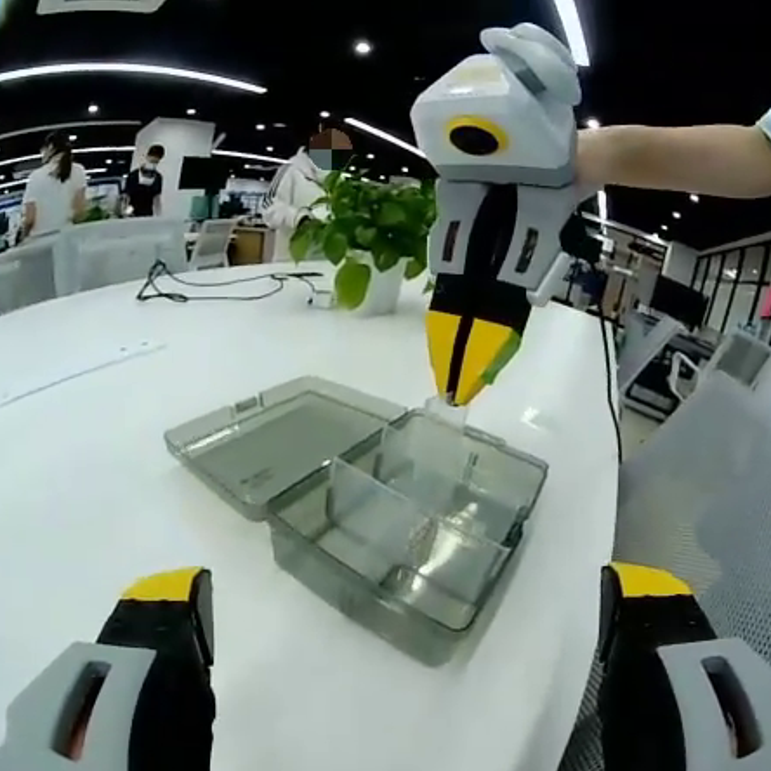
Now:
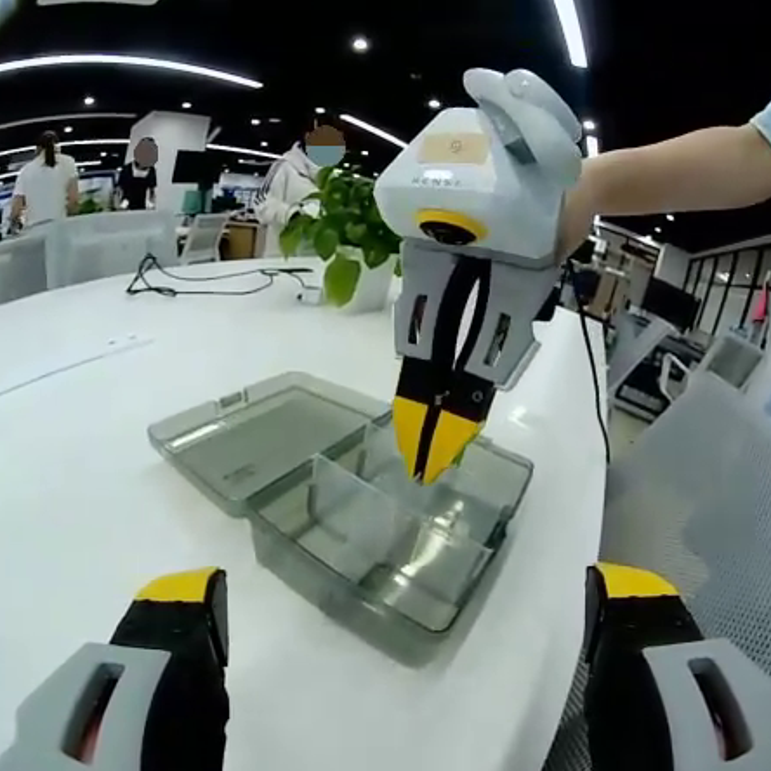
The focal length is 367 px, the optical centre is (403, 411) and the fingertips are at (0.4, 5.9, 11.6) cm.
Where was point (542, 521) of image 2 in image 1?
[558, 521]
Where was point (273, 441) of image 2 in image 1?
[289, 446]
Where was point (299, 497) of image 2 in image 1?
[317, 500]
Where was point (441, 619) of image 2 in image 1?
[460, 618]
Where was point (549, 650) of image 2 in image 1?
[565, 649]
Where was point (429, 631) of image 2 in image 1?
[449, 629]
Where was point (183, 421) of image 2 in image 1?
[199, 426]
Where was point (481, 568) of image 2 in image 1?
[499, 567]
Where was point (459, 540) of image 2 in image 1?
[476, 540]
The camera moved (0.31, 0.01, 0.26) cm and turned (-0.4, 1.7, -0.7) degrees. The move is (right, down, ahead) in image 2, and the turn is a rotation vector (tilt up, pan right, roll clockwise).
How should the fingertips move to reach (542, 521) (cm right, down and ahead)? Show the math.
Match in image 1: (558, 521)
Lens distortion: too large to triangulate
Depth ≈ 26.6 cm
Right of the camera ≈ 11.0 cm
Down from the camera ≈ 8.8 cm
Offset = (right, down, depth) − fingertips = (11.0, 8.8, 26.6) − (0.4, 5.9, 11.6) = (10.6, 2.9, 15.0) cm
Between the fingers? no
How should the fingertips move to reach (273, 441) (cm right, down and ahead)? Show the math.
Match in image 1: (289, 446)
Lens distortion: small
Without the rotation = (289, 446) rotated by (0.4, -1.7, 0.7) degrees = (277, 442)
Disparity in x = 277 − 273 = 4 px, too small to triangulate
Depth ≈ 24.7 cm
Right of the camera ≈ -9.2 cm
Down from the camera ≈ 2.2 cm
Offset = (right, down, depth) − fingertips = (-9.2, 2.2, 24.7) − (0.4, 5.9, 11.6) = (-9.6, -3.7, 13.1) cm
Between the fingers? no
